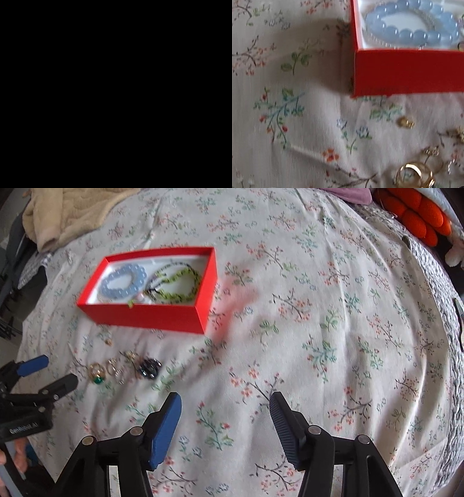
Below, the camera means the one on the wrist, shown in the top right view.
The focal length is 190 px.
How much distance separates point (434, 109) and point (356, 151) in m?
0.076

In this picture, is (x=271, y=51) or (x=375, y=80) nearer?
(x=375, y=80)

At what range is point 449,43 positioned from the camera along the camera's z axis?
16.3 cm

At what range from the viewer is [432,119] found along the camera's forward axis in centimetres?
17.1

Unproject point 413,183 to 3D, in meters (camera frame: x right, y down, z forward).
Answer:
(0.047, 0.066, 0.147)

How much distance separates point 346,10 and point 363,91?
0.103 metres

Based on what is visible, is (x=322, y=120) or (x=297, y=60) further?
(x=297, y=60)

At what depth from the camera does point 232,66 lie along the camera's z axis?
201mm

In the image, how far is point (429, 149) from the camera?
16.0 centimetres

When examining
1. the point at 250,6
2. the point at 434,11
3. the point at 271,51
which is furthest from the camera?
the point at 250,6

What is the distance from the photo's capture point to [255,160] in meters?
0.155

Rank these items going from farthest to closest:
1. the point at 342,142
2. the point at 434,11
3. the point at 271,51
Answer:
1. the point at 271,51
2. the point at 434,11
3. the point at 342,142

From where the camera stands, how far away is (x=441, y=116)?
0.564ft

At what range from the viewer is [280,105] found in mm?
174

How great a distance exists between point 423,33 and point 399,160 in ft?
0.330

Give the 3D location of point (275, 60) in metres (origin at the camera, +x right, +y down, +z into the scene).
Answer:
(-0.067, -0.033, 0.196)

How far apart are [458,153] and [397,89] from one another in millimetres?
73

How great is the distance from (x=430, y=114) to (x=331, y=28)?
0.126 metres

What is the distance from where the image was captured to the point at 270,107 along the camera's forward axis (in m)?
0.175

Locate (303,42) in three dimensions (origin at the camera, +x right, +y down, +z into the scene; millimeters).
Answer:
(-43, -50, 206)

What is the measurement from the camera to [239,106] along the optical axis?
0.589 ft

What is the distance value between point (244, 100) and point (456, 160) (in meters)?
0.187

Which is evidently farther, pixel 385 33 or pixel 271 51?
pixel 271 51
